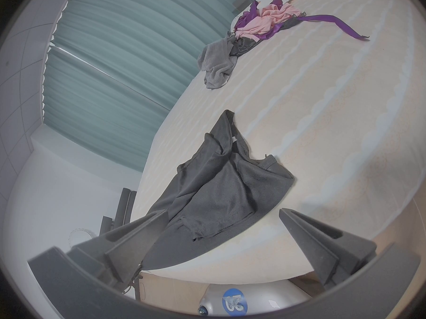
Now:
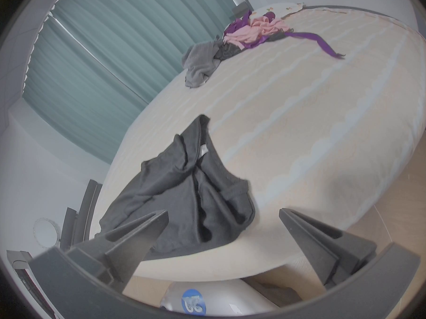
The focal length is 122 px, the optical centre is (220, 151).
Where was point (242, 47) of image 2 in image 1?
[257, 40]
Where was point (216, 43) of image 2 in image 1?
[229, 39]
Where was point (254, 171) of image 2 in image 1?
[305, 172]
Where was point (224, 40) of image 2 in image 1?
[237, 35]
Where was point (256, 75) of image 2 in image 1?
[283, 67]
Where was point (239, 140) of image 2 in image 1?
[283, 140]
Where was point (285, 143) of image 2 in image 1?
[334, 140]
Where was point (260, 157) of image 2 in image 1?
[309, 156]
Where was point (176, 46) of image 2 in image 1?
[186, 50]
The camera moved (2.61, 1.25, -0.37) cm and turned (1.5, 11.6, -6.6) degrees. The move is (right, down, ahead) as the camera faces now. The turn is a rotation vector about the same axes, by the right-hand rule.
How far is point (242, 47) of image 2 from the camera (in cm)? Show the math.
Same point in image 1: (257, 40)
Lens distortion: too large to triangulate
Depth ~ 39.3 cm
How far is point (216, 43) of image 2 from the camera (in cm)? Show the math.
Same point in image 1: (229, 39)
Lens distortion: too large to triangulate
Depth ~ 42.3 cm
